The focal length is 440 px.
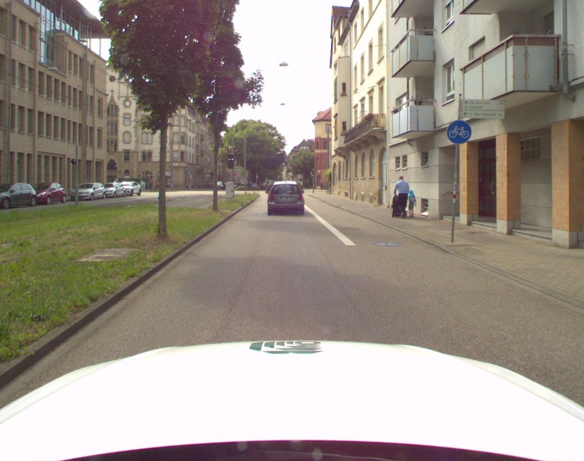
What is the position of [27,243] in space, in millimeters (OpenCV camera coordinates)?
(-6182, 278, 10105)

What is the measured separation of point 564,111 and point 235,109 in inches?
508

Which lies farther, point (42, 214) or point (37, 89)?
point (37, 89)

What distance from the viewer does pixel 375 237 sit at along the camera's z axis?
39.3ft

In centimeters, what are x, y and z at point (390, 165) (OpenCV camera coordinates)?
(558, -373, 2469)

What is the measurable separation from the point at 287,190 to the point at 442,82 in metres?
7.97

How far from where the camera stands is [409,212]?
737 inches

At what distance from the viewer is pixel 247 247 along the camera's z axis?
996 cm

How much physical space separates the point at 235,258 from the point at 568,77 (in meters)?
8.10

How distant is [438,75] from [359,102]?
1722 cm

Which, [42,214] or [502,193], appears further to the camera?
[42,214]

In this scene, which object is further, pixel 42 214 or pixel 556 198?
pixel 42 214

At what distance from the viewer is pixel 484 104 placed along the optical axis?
10.4 metres

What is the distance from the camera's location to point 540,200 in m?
13.0

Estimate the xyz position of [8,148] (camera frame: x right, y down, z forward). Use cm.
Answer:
(-2054, -588, 3039)

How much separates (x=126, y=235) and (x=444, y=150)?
1226 cm

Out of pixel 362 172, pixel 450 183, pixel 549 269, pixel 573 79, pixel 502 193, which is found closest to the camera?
pixel 549 269

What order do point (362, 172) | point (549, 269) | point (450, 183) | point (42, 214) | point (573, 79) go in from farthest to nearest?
point (362, 172)
point (42, 214)
point (450, 183)
point (573, 79)
point (549, 269)

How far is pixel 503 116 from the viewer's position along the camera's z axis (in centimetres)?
1218

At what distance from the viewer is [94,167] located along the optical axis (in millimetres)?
45166

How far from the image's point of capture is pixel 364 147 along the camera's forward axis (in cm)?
3222

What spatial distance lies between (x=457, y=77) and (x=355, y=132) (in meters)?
16.2

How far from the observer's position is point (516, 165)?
1218cm
